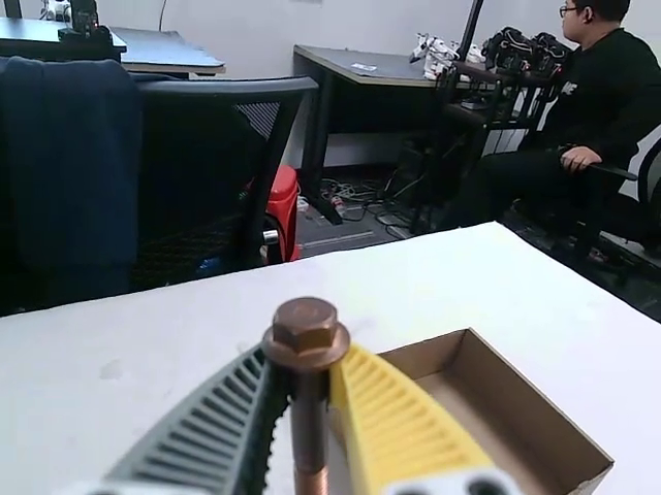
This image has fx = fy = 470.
Camera distance of the spot at (398, 175), in cm? No need to be exact. Don't use digits. two hundred seventy centimetres
Which of the two, the spot at (631, 442) or the spot at (479, 284), is further from the camera? the spot at (479, 284)
Tell me if the spot at (372, 351) is beyond 34 centimetres from the camera. True or false? true
Which one's nearer, the spot at (491, 348) or the spot at (307, 223)? the spot at (491, 348)
Say the depth of the spot at (329, 99). Use cm. No need to be exact. Don't use digits. two hundred forty-five centimetres
Please compute the straight-line distance between the spot at (307, 223) and the spot at (398, 175). Use cm. No need to be exact. Don't use digits. seventy centimetres
